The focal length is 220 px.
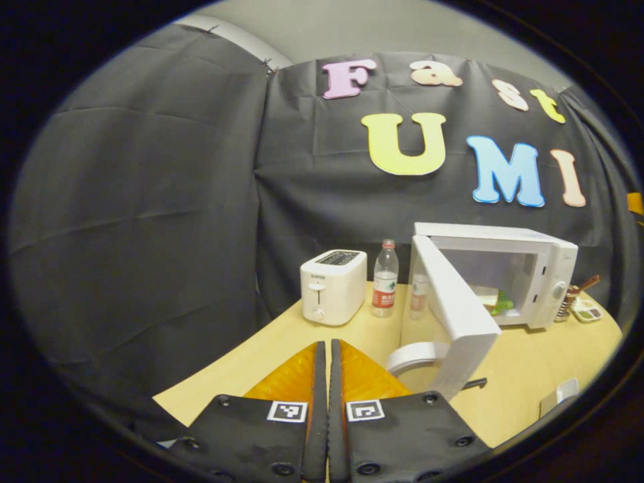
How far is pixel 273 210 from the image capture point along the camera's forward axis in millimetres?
944

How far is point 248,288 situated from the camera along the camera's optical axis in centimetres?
88.9

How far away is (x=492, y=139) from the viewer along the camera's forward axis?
0.57 m

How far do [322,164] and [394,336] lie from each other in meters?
0.75

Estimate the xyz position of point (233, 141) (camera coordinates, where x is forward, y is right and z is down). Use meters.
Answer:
(0.768, -0.381, -0.482)

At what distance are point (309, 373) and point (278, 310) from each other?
1.04m

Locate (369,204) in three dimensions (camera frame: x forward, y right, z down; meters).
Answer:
(0.802, 0.182, -0.164)

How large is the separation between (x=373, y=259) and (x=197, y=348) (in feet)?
2.64

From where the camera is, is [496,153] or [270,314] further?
[270,314]

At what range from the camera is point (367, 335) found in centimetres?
48.0

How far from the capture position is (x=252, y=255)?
3.001 ft

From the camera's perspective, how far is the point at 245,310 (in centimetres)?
86.3

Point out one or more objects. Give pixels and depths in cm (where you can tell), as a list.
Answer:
- clear water bottle [385,278]
- pale wooden bench [273,335]: 49.5 cm
- white microwave oven [541,268]
- sandwich [494,300]: 36.2 cm
- white toaster [333,286]: 50.5 cm

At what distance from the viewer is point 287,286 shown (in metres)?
1.03

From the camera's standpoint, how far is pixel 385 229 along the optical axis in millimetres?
795

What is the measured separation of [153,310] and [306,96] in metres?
1.24

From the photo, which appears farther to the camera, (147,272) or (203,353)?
(203,353)

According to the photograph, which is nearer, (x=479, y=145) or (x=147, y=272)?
(x=147, y=272)
